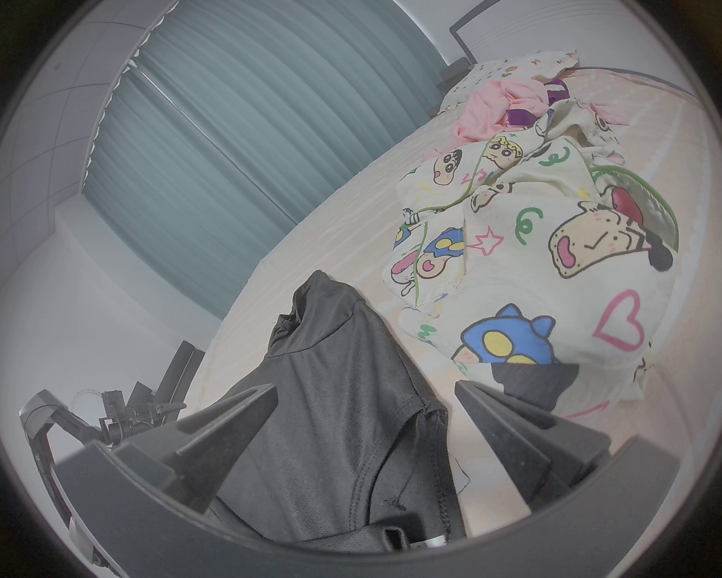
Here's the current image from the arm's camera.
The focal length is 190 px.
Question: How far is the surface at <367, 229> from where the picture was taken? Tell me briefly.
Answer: Its depth is about 35 centimeters.

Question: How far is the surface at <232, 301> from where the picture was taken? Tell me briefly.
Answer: Its depth is about 206 centimeters.

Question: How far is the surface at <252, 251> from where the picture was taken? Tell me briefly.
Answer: Its depth is about 168 centimeters.

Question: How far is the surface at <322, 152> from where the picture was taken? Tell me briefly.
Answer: Its depth is about 121 centimeters.

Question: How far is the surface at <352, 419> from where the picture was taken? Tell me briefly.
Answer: Its depth is about 12 centimeters.

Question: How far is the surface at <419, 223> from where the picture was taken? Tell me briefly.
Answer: Its depth is about 18 centimeters.

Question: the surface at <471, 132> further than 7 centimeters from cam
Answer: yes

